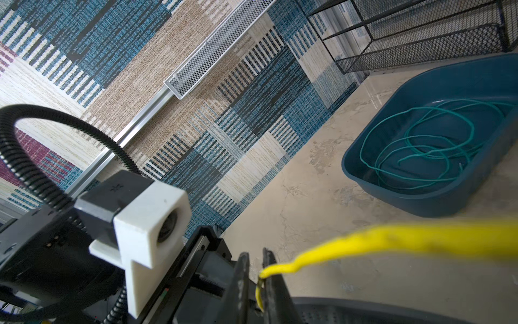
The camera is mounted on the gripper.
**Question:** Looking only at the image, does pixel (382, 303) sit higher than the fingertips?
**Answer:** No.

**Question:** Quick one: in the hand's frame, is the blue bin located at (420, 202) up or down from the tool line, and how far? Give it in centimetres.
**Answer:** It's 5.1 centimetres down in the gripper's frame.

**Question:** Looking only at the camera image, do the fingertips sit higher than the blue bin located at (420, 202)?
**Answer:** No.

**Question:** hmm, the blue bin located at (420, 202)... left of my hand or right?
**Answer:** Right, I think.

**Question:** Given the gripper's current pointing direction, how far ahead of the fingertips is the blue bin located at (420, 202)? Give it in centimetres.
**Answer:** 10.8 centimetres in the pointing direction.

